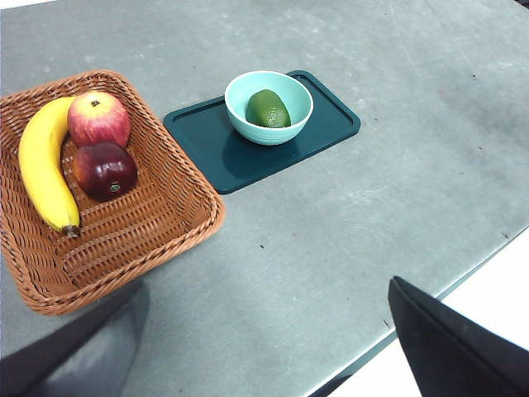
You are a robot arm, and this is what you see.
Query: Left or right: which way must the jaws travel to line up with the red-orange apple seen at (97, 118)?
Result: left
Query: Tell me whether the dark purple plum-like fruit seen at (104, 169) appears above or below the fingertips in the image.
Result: above
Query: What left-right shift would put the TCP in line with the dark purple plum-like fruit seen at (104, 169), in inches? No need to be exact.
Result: 7 in to the left
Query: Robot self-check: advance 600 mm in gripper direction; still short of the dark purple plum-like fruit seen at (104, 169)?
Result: nope
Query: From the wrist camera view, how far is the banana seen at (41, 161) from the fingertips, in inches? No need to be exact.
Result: 15 in
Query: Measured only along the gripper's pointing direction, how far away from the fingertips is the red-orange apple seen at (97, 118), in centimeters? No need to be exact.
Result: 32 cm
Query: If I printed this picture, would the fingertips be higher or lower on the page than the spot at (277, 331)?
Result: higher
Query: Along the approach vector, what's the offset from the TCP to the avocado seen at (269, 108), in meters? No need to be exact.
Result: 0.41 m
